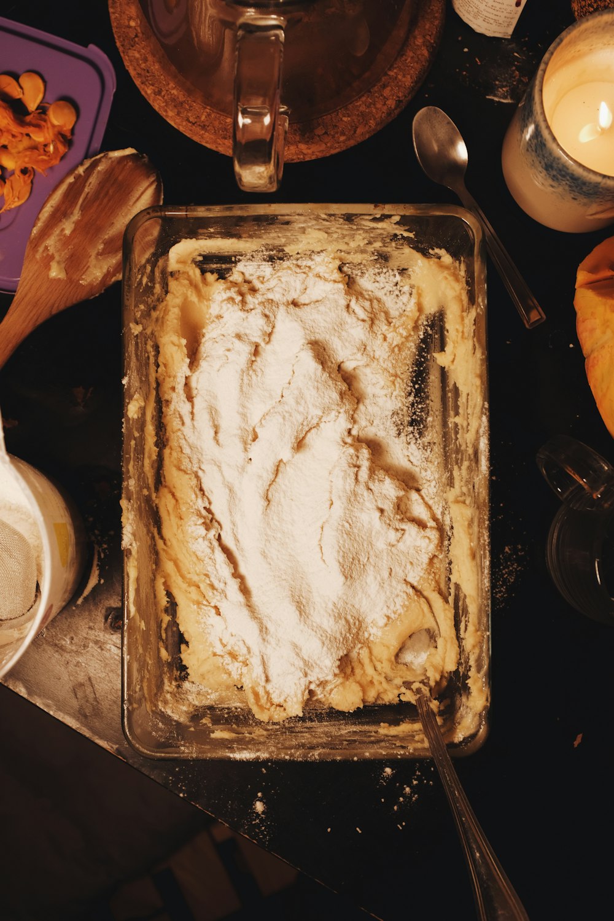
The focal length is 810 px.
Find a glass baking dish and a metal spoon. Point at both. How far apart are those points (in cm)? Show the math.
Glass baking dish: pixel (458, 471), depth: about 50.7 cm
Metal spoon: pixel (450, 174), depth: about 50.1 cm
Gap across the image: about 18.3 cm
Depth gap = 50.7 - 50.1 = 0.6 cm
Distance = sqrt(gap across the image^2 + depth gap^2) = sqrt(18.3^2 + 0.6^2) = 18.3 cm
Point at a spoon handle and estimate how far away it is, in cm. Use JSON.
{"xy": [505, 267], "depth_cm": 50.1}
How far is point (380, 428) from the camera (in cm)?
50.4
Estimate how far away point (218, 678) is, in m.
0.505
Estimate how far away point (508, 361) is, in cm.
51.7
